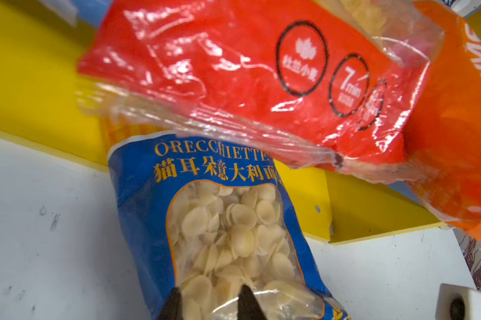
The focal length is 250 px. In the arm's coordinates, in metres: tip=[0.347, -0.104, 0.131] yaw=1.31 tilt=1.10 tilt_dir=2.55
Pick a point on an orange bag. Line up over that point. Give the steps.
Orange bag: at (477, 142)
Spot straight below the gripper: (123, 303)
Gap right in the image ≈ 0.108 m
Gap up in the image ≈ 0.061 m
Image right, in the arm's axes = (cos(yaw), sin(yaw)) = (cos(1.31), sin(1.31)) = (0.258, 0.966)
Image up, in the arm's axes = (-sin(yaw), cos(yaw)) = (-0.966, 0.258)
Move = gap right · image right + gap up · image up = 0.108 · (0.258, 0.966) + 0.061 · (-0.966, 0.258) = (-0.031, 0.120) m
Target = tip + move = (0.347, -0.104) + (-0.031, 0.120) = (0.316, 0.016) m
Distance to move = √((-0.031)² + 0.120²) = 0.124 m
Lined up before the move (within 0.02 m)? 0.124 ≥ 0.02, so no
